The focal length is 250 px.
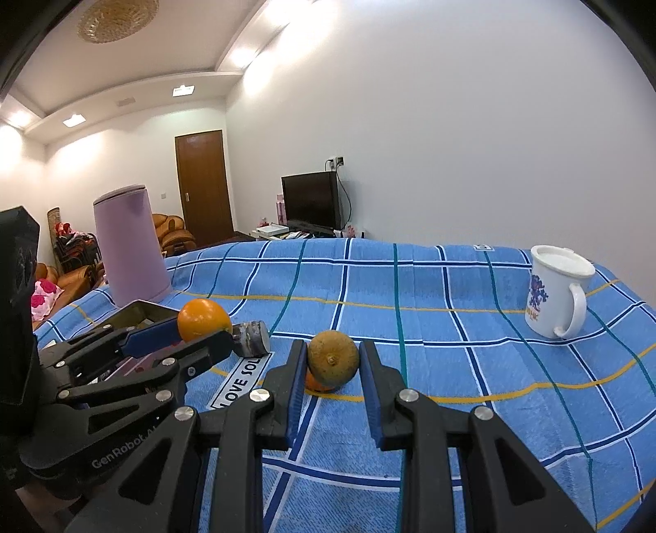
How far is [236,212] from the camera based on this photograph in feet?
13.357

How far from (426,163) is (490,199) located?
0.428 meters

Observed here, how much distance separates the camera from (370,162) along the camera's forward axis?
61.44 inches

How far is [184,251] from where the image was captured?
3056 millimetres

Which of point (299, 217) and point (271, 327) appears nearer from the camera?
point (271, 327)

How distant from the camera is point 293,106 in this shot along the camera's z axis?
1.996 meters

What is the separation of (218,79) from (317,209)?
10.151 feet

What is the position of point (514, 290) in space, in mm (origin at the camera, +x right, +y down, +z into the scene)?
(278, 12, 308)

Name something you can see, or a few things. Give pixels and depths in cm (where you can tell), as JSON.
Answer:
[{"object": "white mug", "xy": [553, 291]}, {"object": "duller yellow-brown fruit", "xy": [333, 361], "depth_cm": 10.9}, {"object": "short grey-brown cylinder", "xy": [252, 338], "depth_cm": 24.7}]

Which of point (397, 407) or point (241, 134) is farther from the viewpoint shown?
point (241, 134)

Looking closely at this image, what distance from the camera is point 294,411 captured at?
0.077 metres

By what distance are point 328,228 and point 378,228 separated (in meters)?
0.418

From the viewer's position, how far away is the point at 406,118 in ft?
4.018

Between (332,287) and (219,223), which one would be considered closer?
(332,287)

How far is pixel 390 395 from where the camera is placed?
0.263 ft

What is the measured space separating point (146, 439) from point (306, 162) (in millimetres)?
2377

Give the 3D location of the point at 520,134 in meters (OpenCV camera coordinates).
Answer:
(0.876, -0.687, 0.761)

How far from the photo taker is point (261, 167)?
287.3 cm
